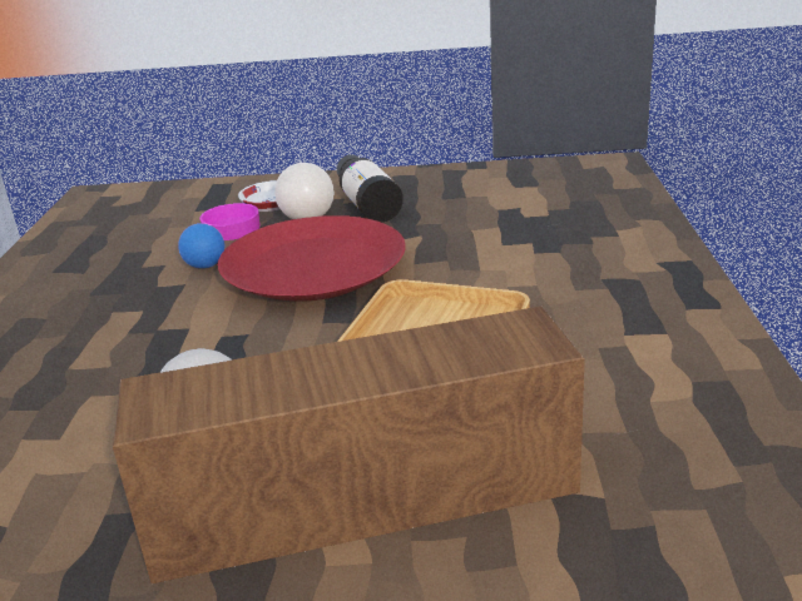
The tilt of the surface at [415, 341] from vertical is 90 degrees.
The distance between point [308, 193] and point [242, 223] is 3 inches.
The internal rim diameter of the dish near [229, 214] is 2 inches.
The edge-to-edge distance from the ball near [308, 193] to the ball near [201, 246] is 3 inches.
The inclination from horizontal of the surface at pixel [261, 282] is 0 degrees.
